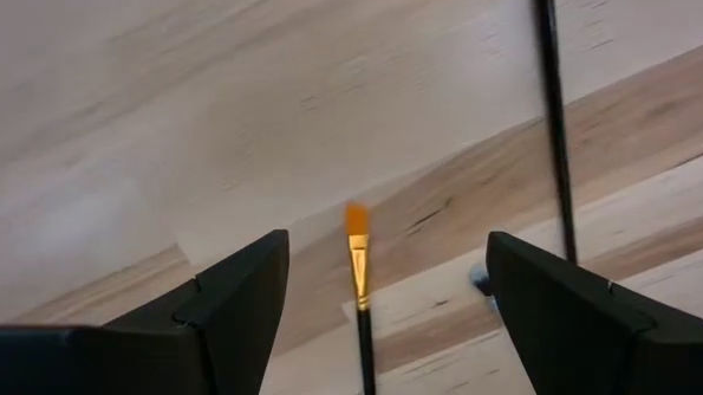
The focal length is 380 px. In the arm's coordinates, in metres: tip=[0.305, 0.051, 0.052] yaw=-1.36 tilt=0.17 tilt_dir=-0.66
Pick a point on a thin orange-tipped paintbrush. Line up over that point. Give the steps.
Thin orange-tipped paintbrush: pixel (357, 215)
Spot straight below the gripper: (361, 206)
Gap right in the image ~ -0.002 m
Gap up in the image ~ -0.004 m
Image right, in the arm's axes = (cos(yaw), sin(yaw)) = (cos(-1.36), sin(-1.36)) = (0.209, -0.978)
Image up, in the arm's axes = (-sin(yaw), cos(yaw)) = (0.978, 0.209)
Move = gap right * image right + gap up * image up = -0.002 * (0.209, -0.978) + (-0.004) * (0.978, 0.209) = (-0.004, 0.001) m
Target = tip + move = (0.305, 0.051) + (-0.004, 0.001) = (0.301, 0.052) m
Distance to move = sqrt((-0.004)**2 + 0.001**2) = 0.004 m
Lined up already (within 0.02 m)? 0.004 < 0.02, so yes
